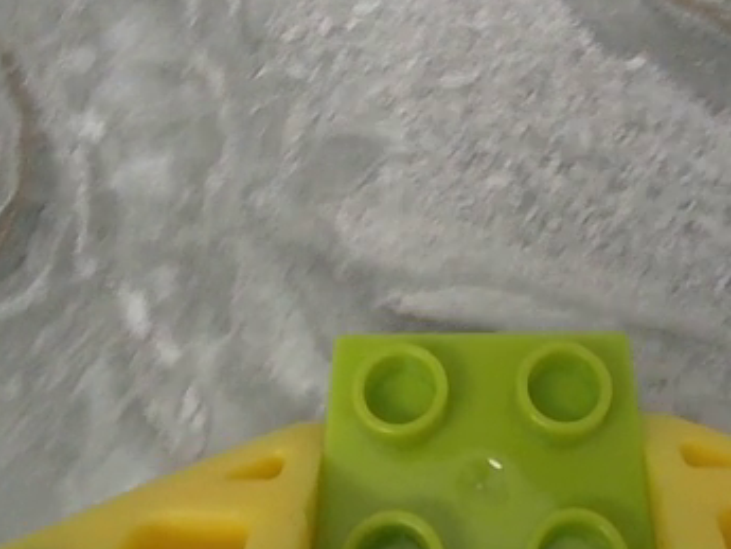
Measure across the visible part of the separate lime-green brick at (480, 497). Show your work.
True size ≈ 3.0 cm
Edge pixels: (321, 497), (647, 497)
Apparent size = 647 - 321 = 326 px
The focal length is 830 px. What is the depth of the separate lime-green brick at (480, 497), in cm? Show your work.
Distance = focal length · true size / apparent size = 830 · 3.0 / 326 = 7.6 cm
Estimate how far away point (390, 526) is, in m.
0.070
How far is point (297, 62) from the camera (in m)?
0.136
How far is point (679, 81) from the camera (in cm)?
13.4
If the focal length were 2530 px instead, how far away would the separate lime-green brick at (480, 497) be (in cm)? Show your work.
Distance = focal length · true size / apparent size = 2530 · 3.0 / 326 = 23.3 cm
